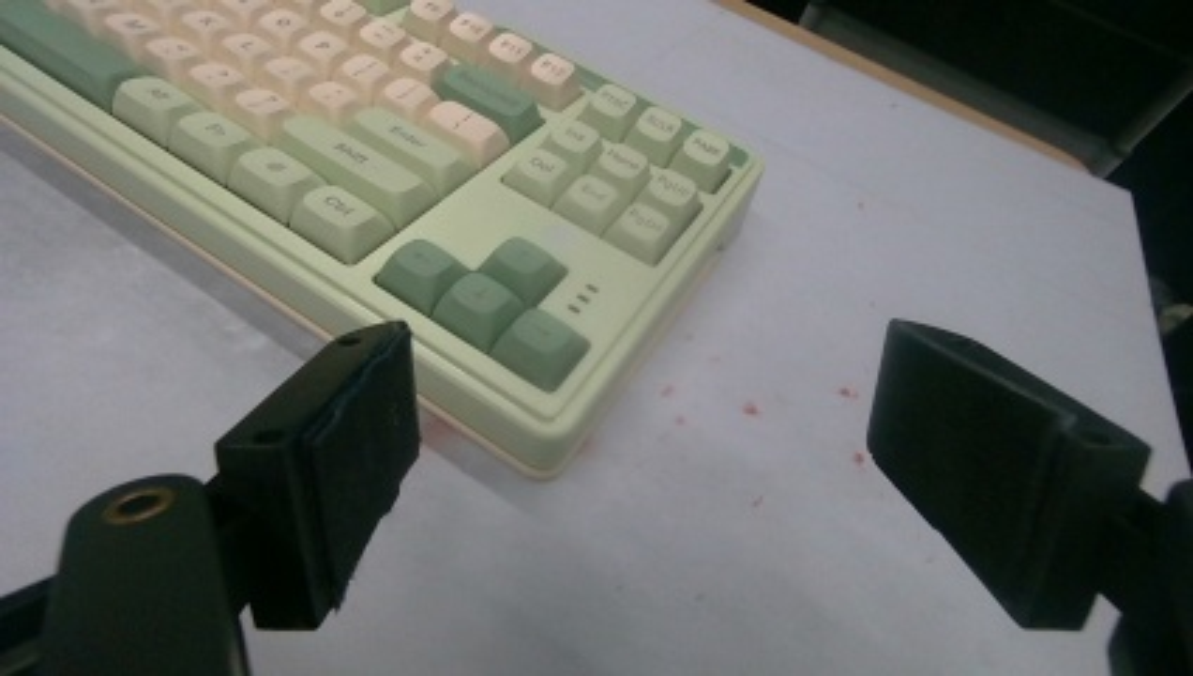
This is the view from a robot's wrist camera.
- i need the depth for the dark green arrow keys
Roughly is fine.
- 0.16 m
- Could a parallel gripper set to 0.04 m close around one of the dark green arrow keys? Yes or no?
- yes
